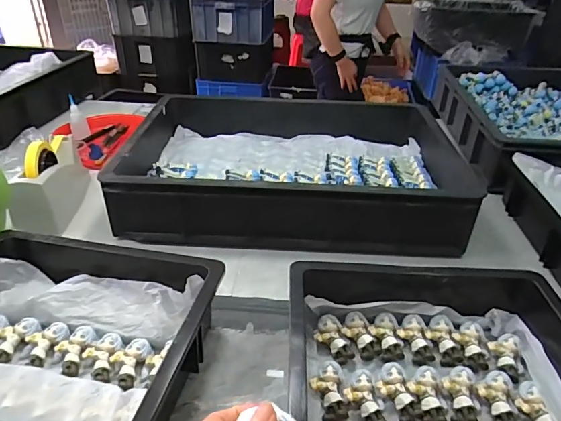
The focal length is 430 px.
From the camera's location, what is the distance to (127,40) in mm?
2241

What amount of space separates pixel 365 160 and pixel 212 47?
1602 mm

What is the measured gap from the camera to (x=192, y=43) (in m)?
2.232

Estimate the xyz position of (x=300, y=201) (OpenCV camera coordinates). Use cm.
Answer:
(3.1, -1.4, 65.8)

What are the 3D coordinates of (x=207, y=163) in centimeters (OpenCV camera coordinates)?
(-14.6, -9.3, 85.2)

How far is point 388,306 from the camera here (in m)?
0.540

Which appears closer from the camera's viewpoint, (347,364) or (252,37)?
(347,364)

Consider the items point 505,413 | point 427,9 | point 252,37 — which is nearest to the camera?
point 505,413

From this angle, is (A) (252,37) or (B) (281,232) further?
(A) (252,37)

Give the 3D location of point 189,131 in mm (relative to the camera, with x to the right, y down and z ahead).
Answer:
(-204, -178, 954)

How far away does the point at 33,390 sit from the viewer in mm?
426

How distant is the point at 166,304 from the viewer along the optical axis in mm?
505

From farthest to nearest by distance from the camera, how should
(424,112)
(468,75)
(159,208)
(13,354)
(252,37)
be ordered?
1. (252,37)
2. (468,75)
3. (424,112)
4. (159,208)
5. (13,354)

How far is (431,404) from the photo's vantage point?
0.442 m

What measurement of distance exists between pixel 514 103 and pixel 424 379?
2.650ft

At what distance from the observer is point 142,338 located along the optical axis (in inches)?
19.29

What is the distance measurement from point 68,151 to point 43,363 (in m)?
0.440

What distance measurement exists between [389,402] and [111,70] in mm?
2531

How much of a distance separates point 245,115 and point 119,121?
0.338m

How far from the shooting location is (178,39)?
7.333ft

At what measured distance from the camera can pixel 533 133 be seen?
2.921ft

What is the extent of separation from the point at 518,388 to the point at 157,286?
16.52 inches
